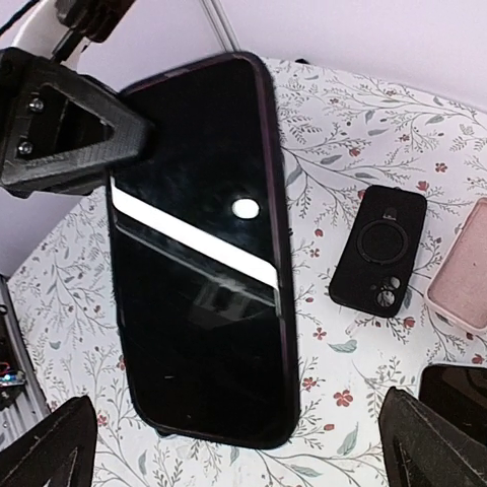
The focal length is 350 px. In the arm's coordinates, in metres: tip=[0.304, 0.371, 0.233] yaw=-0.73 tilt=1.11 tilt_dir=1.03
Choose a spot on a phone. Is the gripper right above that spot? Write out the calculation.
Phone: at (198, 212)
Going straight down, the gripper lands at: (259, 425)
Offset right in the picture ≈ -0.005 m
Offset up in the picture ≈ 0.065 m
Picture right, in the arm's axes = (cos(yaw), sin(yaw)) = (cos(-0.73), sin(-0.73)) = (0.745, -0.667)
Picture up, in the arm's axes = (-sin(yaw), cos(yaw)) = (0.667, 0.745)
Move = offset right · picture right + offset up · picture up = -0.005 · (0.745, -0.667) + 0.065 · (0.667, 0.745) = (0.040, 0.052) m
Target = tip + move = (0.304, 0.371) + (0.040, 0.052) = (0.344, 0.423) m
Distance to move = √(0.040² + 0.052²) = 0.066 m
Lined up (within 0.02 m)? 0.066 ≥ 0.02, so no
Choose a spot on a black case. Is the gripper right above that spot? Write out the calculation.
Black case: at (378, 254)
Going straight down, the gripper lands at: (259, 425)
Offset right in the picture ≈ 0.077 m
Offset up in the picture ≈ 0.170 m
Picture right, in the arm's axes = (cos(yaw), sin(yaw)) = (cos(-0.73), sin(-0.73)) = (0.745, -0.667)
Picture up, in the arm's axes = (-sin(yaw), cos(yaw)) = (0.667, 0.745)
Move = offset right · picture right + offset up · picture up = 0.077 · (0.745, -0.667) + 0.170 · (0.667, 0.745) = (0.171, 0.075) m
Target = tip + move = (0.304, 0.371) + (0.171, 0.075) = (0.475, 0.446) m
Distance to move = √(0.171² + 0.075²) = 0.187 m
Lined up (within 0.02 m)? 0.187 ≥ 0.02, so no
